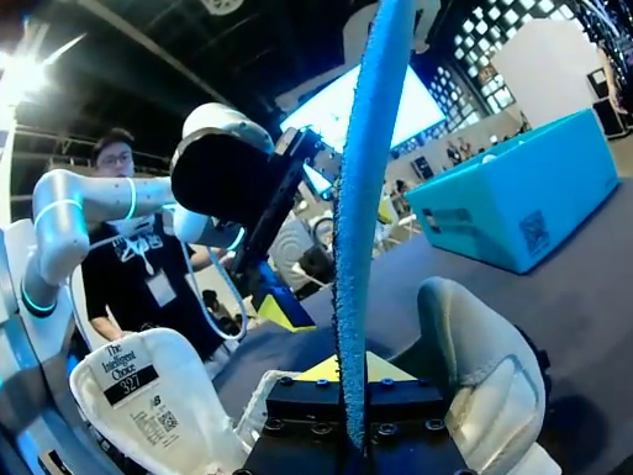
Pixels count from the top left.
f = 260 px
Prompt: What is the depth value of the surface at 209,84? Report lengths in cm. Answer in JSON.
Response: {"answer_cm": 430.6}

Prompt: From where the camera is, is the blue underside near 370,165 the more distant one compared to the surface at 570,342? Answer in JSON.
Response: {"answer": false}

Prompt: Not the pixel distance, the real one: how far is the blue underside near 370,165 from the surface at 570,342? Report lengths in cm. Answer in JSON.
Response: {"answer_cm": 20.4}

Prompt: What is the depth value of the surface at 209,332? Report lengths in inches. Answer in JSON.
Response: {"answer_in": 32.9}

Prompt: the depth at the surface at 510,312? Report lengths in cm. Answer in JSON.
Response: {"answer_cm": 19.5}

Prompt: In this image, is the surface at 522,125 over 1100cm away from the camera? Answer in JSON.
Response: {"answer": false}

